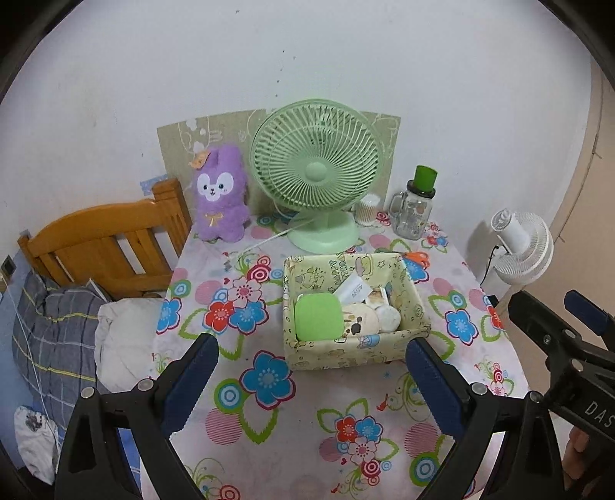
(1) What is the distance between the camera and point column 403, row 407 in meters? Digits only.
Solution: 0.298
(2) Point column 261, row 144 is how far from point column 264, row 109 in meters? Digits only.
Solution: 0.198
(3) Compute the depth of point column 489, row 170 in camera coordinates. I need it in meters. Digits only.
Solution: 0.597
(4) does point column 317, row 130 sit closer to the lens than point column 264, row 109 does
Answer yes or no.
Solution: yes
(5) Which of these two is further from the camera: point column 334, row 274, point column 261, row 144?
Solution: point column 334, row 274
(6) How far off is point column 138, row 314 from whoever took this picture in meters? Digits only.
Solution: 0.458
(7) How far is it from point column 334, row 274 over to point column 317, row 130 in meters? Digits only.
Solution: 0.235
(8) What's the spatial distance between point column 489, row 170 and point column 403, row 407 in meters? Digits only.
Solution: 0.797
